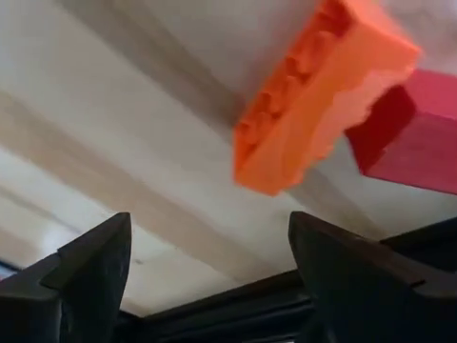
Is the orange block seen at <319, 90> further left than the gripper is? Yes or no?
No

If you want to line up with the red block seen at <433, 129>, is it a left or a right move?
right

